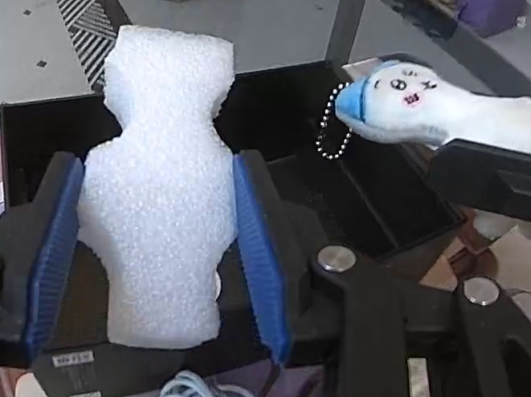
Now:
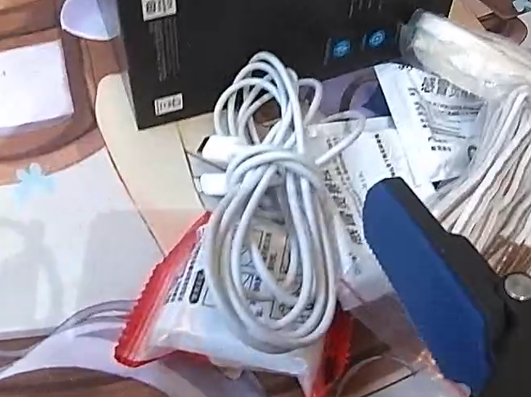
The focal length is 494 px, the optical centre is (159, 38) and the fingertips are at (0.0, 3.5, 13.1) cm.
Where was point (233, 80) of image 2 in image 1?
[158, 390]
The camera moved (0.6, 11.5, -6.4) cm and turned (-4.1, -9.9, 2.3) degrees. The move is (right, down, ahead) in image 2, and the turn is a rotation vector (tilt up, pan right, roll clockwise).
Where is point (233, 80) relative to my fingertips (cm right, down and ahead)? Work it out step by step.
In image 1: (158, 390)
Lens distortion: too large to triangulate
Depth ~ 21.7 cm
Right of the camera = (x - centre x) * depth / focal length = (233 - 159) * 21.7 / 494 = 3.3 cm
Down from the camera = (y - centre y) * depth / focal length = (80 - 38) * 21.7 / 494 = 1.8 cm
Offset = (right, down, depth) - fingertips = (3.3, 1.8, 21.7) - (0.0, 3.5, 13.1) = (3.3, -1.7, 8.6) cm
Between the fingers? no
